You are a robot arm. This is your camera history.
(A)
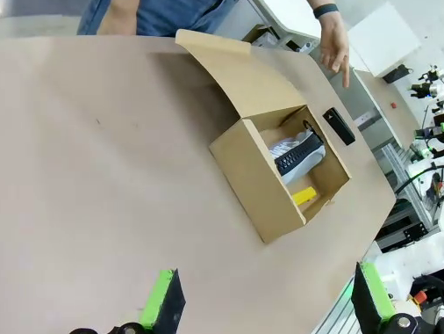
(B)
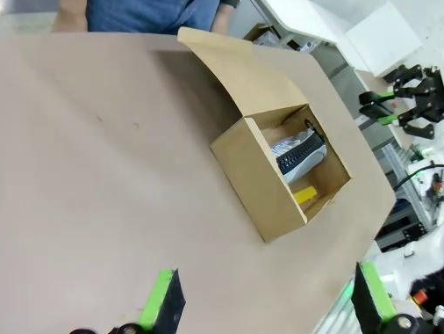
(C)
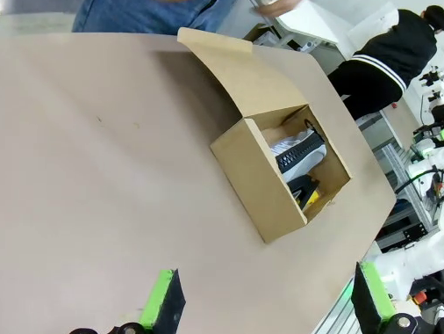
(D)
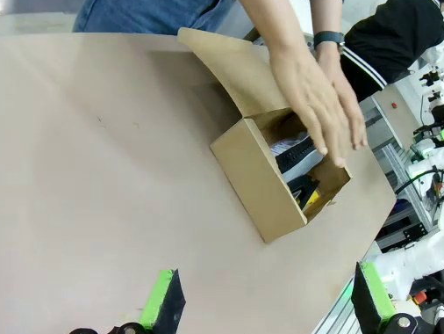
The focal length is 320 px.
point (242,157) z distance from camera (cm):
47.7
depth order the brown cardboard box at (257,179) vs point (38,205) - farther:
brown cardboard box at (257,179)
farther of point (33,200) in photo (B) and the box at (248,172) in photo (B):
box at (248,172) in photo (B)
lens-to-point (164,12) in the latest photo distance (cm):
59.7
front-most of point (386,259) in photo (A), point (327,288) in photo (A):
point (327,288) in photo (A)
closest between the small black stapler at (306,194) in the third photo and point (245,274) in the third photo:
point (245,274) in the third photo
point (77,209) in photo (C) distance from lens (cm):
33.2
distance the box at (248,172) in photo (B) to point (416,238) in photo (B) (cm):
193.5
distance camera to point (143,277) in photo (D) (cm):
34.5
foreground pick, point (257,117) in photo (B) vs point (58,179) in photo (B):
point (58,179) in photo (B)
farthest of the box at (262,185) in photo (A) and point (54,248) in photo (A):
box at (262,185) in photo (A)
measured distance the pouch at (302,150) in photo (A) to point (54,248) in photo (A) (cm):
39.6
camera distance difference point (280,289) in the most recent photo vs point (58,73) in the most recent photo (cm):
7.4
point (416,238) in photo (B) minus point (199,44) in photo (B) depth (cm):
132.4
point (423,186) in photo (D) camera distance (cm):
169.9
